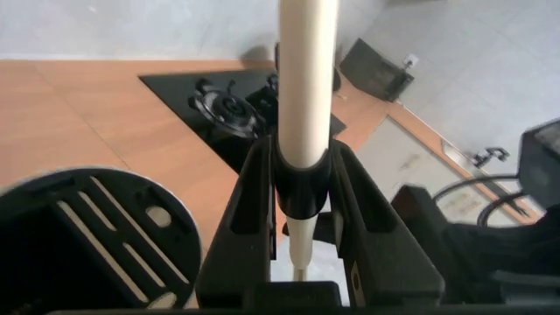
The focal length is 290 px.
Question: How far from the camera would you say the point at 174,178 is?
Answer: 53.1 centimeters

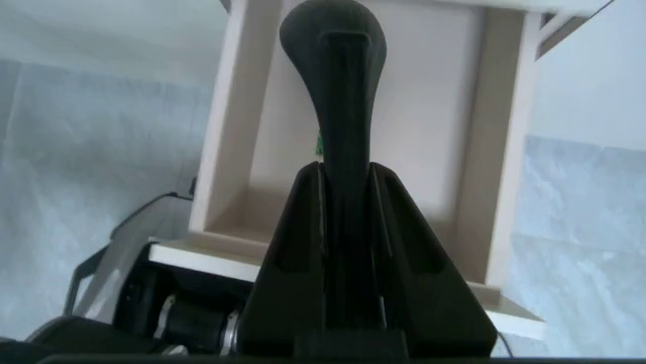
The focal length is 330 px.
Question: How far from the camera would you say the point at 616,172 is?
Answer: 84.3 centimeters

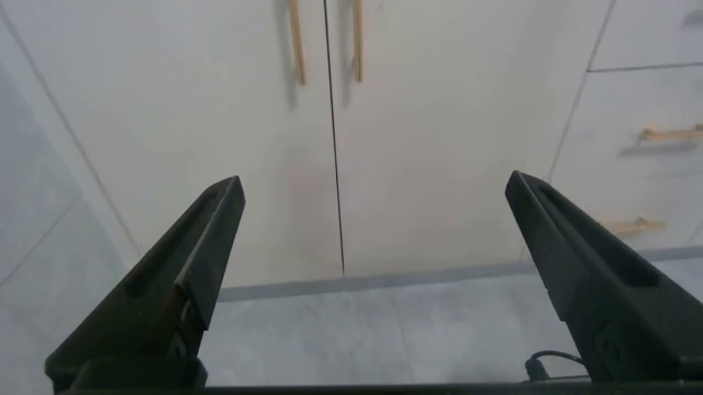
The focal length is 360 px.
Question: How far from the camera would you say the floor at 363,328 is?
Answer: 85.7 centimeters

